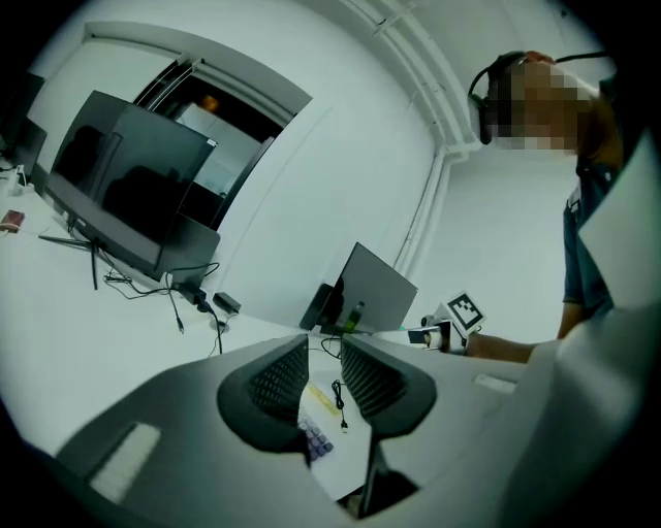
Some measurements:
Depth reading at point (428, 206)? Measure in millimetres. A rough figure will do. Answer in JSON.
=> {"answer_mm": 1151}
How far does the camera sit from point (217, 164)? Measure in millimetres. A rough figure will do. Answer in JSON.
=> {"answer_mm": 626}
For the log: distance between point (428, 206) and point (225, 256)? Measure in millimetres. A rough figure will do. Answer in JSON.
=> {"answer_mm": 1459}
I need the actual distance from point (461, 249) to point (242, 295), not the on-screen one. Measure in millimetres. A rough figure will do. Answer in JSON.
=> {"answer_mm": 1528}
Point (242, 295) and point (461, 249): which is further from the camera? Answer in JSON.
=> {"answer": "point (461, 249)"}
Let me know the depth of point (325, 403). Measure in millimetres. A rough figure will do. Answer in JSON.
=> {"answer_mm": 319}
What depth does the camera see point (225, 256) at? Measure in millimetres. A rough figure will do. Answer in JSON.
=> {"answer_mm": 545}
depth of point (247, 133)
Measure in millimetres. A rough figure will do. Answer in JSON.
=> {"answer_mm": 656}
